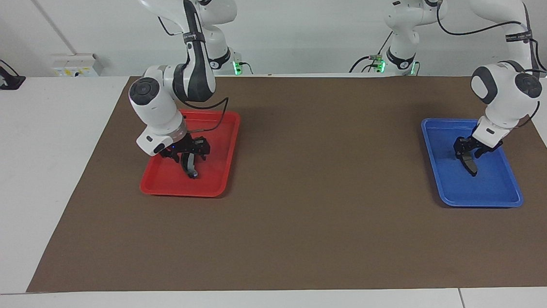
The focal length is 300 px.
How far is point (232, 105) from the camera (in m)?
1.148
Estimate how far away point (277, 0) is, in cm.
162.1
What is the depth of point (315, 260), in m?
0.825
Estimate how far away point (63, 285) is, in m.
0.772
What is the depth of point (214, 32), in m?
1.202
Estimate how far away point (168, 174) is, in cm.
96.7
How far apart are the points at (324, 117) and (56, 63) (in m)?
1.815
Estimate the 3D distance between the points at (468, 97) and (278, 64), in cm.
120.7
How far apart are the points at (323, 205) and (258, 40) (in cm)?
126.2
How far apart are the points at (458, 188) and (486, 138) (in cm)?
21.5
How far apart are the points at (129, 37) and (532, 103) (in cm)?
198.7
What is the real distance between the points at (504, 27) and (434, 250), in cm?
65.6
